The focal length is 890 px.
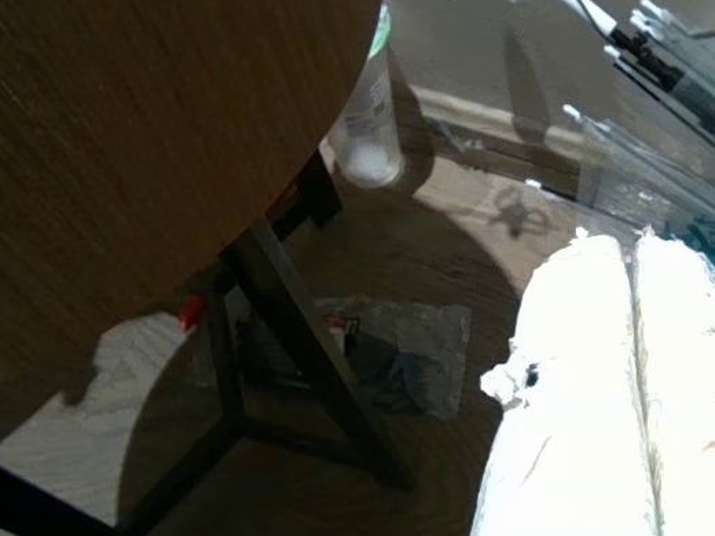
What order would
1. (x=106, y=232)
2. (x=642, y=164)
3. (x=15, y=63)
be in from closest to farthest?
(x=15, y=63), (x=106, y=232), (x=642, y=164)

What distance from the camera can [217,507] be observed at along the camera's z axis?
0.742 m

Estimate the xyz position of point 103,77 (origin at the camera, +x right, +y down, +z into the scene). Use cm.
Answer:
(-6.4, -5.0, 25.5)

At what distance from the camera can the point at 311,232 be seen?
2.903ft

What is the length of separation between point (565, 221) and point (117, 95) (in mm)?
633

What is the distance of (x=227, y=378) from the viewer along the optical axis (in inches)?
29.83

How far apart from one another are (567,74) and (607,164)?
0.081 m

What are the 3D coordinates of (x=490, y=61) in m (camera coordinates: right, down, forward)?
(0.113, -0.175, 0.756)

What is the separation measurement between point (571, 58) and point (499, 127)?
13.7 centimetres

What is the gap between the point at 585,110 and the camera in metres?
0.740

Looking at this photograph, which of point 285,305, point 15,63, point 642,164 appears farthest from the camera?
point 642,164

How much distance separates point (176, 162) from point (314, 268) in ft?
1.905

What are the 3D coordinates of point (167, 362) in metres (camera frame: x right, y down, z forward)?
(-0.161, 0.084, 0.823)

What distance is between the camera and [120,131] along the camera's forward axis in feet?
0.882

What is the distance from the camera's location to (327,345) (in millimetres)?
484

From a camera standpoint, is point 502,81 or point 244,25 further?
point 502,81

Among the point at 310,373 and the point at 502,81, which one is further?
the point at 502,81

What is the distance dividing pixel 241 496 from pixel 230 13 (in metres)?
0.537

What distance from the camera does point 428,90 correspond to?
83.9cm

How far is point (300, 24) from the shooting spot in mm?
302

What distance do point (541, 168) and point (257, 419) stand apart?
1.135 feet

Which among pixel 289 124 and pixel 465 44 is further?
pixel 465 44

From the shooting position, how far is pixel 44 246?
0.281m
